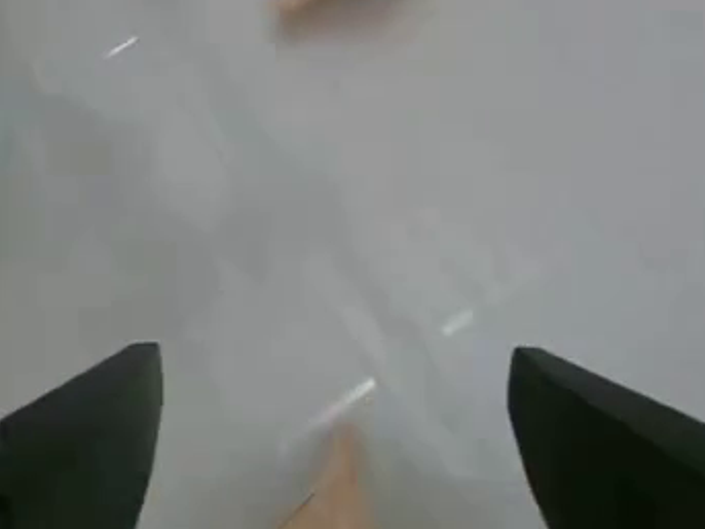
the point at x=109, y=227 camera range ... 23.1 centimetres
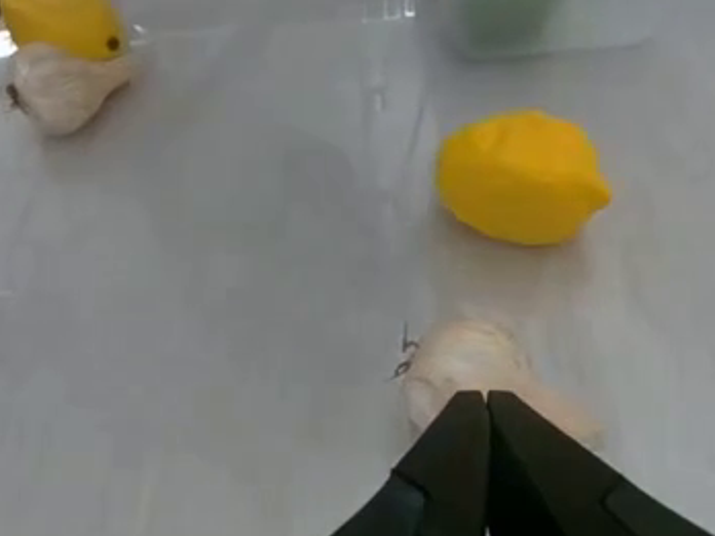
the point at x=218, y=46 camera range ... 39.2 centimetres
